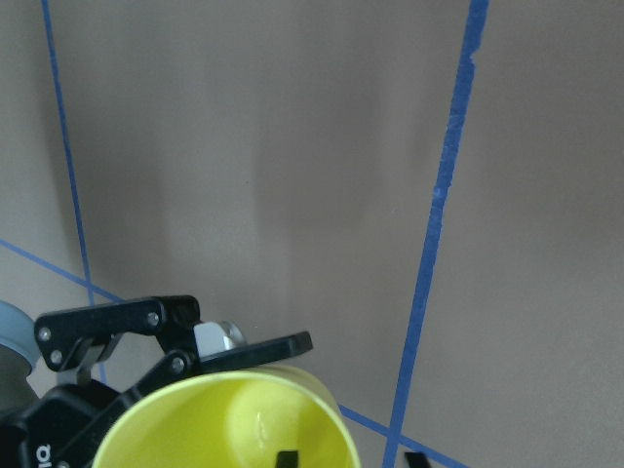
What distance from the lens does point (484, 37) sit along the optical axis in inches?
9.48

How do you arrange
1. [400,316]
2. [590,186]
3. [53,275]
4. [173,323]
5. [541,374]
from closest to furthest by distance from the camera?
[173,323], [590,186], [541,374], [400,316], [53,275]

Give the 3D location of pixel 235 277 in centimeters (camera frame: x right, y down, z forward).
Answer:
(-6.8, 4.0, 40.1)

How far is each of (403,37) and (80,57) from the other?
0.30 meters

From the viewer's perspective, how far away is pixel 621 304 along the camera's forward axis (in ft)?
0.82

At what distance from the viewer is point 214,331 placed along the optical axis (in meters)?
0.18

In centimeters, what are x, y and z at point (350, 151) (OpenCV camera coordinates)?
(2.6, -5.4, 30.3)

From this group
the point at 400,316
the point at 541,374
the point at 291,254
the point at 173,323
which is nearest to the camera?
the point at 173,323

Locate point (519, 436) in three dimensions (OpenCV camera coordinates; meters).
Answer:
(0.143, 0.141, 0.310)

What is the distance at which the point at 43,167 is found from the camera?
0.50 metres

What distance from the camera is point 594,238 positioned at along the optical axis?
0.807 ft

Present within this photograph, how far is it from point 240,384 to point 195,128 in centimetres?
23.2

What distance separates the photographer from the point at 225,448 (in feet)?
0.68

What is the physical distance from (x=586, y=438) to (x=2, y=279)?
72.6cm

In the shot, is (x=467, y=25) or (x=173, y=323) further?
(x=467, y=25)

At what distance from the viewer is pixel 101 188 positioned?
1.500 feet

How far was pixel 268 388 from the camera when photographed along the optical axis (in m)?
0.21

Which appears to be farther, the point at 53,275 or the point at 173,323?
the point at 53,275

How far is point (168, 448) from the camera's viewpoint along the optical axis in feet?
0.59

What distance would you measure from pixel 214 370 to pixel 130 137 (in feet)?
1.00

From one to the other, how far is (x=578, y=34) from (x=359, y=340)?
0.24 meters

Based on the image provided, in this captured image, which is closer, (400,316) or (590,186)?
(590,186)

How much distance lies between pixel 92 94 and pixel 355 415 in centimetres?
37.4
